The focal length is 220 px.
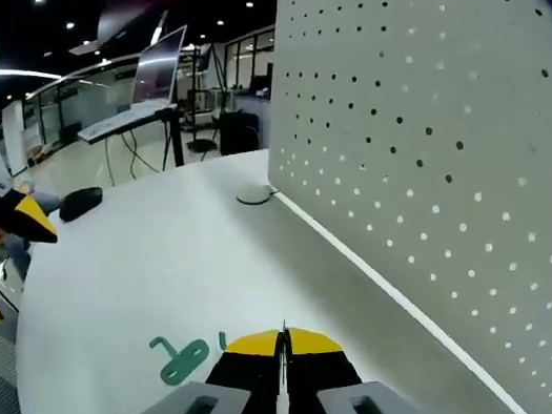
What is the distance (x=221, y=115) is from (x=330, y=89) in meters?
2.462

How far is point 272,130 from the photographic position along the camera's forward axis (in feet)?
0.988

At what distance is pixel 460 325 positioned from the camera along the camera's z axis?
119 millimetres

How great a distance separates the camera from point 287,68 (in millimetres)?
234

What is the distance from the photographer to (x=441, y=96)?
106 mm

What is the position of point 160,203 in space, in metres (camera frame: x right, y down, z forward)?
(-0.179, -0.009, 0.312)

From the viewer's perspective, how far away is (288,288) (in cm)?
19.4

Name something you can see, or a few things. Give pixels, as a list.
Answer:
- monitor (157,54)

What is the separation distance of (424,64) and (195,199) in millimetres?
326

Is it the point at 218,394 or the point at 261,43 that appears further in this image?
the point at 261,43

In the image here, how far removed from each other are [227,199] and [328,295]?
0.673 ft

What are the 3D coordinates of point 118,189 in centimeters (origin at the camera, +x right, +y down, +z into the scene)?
(-30.6, -4.1, 35.2)

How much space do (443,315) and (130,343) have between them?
0.269m

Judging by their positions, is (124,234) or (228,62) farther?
(228,62)

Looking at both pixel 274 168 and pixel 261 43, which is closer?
pixel 274 168

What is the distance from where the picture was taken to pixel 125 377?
10.1 cm

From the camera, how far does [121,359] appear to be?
4.46 inches

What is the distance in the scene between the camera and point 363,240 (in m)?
0.208
